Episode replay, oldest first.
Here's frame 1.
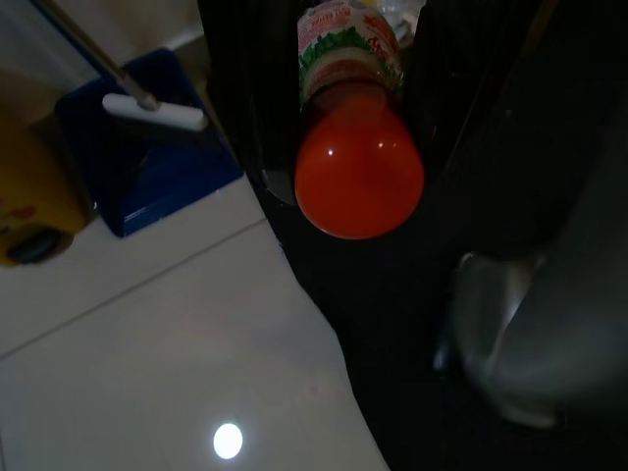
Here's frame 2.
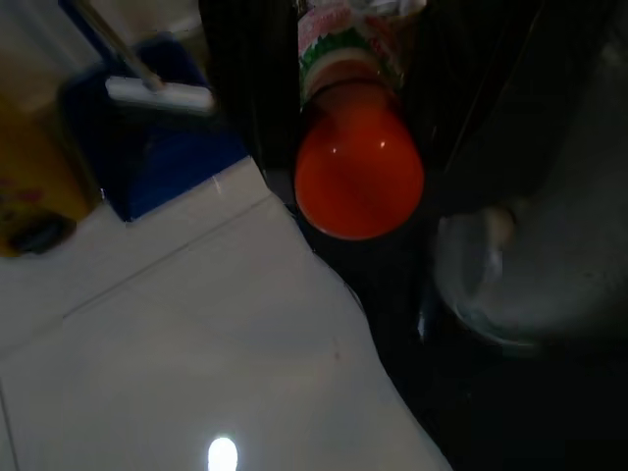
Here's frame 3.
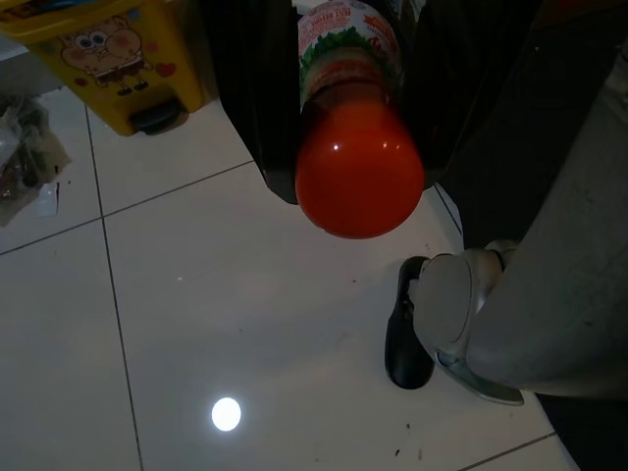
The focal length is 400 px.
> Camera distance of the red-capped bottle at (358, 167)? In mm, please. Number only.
70
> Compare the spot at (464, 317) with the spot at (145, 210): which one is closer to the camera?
spot at (464, 317)
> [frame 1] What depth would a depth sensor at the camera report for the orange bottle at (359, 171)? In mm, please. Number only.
72
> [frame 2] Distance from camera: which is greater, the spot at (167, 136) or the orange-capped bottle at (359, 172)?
spot at (167, 136)
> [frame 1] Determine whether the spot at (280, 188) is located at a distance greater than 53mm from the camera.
Yes
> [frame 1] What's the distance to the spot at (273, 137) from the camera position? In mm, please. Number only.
72
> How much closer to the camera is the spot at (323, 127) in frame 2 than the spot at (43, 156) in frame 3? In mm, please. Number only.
654
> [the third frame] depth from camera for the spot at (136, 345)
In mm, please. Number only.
630
